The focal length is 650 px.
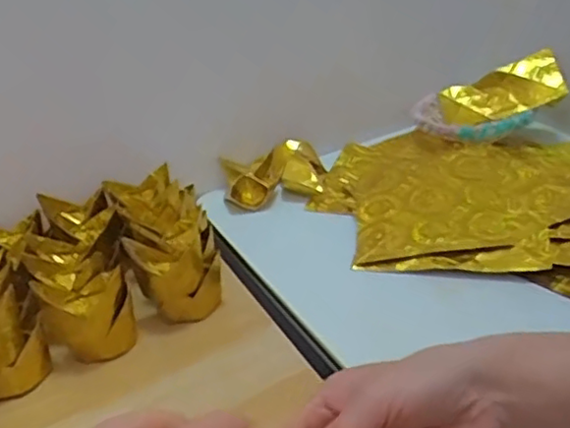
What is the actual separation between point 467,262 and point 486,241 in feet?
0.076

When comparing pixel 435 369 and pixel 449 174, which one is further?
pixel 449 174

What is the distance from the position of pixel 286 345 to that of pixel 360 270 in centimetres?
9.7

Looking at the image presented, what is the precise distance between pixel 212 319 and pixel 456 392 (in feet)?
0.751

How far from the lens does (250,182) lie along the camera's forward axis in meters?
0.619

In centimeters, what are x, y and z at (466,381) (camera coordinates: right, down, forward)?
(9.0, 8.3, 32.0)

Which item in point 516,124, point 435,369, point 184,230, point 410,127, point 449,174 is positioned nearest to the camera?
point 435,369

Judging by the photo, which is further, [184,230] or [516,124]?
[516,124]

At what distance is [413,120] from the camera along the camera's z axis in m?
0.696

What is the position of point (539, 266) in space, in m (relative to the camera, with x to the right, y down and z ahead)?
(0.185, 0.038, 0.467)

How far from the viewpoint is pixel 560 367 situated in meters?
0.326

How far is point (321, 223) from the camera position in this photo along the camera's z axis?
0.576 meters

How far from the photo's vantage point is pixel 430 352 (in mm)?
333

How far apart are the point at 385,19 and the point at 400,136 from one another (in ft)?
0.476

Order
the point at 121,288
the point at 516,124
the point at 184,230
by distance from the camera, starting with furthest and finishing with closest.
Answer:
1. the point at 516,124
2. the point at 184,230
3. the point at 121,288

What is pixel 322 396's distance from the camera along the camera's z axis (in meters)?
0.343

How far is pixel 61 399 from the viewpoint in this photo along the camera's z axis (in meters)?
0.442

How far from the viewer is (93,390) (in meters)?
0.445

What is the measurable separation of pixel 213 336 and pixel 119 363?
68 millimetres

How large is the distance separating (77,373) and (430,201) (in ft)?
1.018

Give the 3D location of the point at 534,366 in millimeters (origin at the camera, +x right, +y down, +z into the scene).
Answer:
(127, 77, 327)

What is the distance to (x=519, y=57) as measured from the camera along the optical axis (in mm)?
647

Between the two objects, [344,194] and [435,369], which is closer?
[435,369]
